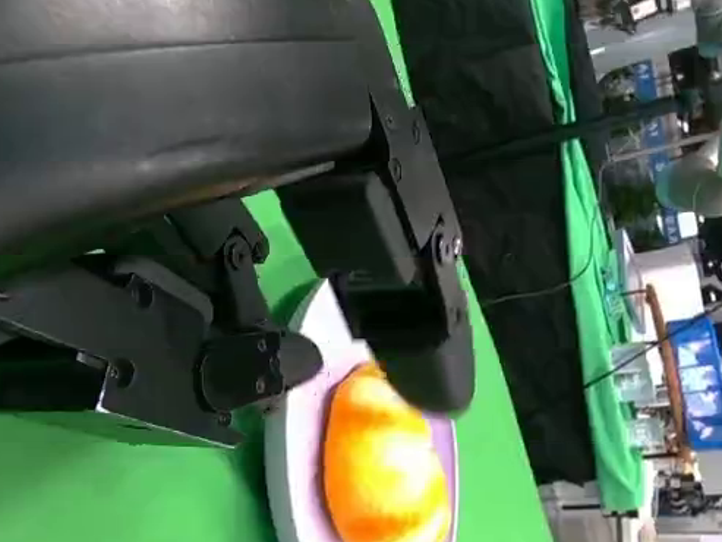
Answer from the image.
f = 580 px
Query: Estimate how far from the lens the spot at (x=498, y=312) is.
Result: approximately 94.5cm
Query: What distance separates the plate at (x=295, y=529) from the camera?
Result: approximately 21.2cm
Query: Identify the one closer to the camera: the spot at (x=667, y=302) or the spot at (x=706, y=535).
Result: the spot at (x=667, y=302)
